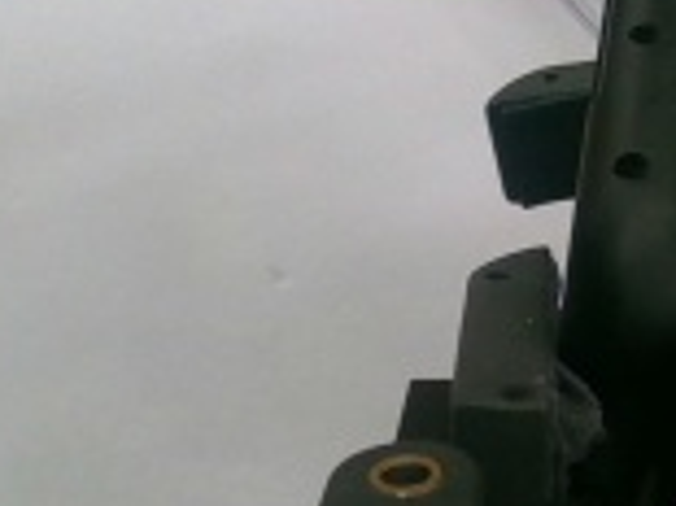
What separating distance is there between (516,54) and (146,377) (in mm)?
177

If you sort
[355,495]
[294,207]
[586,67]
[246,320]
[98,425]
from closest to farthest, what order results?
[355,495] → [586,67] → [98,425] → [246,320] → [294,207]

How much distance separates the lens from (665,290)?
0.265 ft

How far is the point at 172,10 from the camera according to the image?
31.9 cm

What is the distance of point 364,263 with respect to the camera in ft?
0.938

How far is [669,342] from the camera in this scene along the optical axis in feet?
0.268

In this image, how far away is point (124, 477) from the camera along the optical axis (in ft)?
0.793

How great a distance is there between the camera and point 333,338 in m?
0.272

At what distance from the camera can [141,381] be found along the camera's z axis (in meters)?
0.255

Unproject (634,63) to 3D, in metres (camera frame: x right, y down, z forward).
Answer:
(0.030, -0.019, 0.094)

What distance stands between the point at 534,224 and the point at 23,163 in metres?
0.150

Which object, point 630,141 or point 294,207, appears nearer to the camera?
point 630,141

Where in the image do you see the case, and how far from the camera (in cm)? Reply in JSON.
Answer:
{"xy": [656, 58], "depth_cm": 9.4}

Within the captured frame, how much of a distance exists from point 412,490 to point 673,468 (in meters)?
0.033

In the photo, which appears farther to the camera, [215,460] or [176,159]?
[176,159]

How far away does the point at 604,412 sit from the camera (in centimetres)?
8.5

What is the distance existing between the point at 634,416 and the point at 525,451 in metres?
0.016

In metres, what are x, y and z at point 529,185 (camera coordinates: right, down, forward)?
(0.035, -0.012, 0.170)
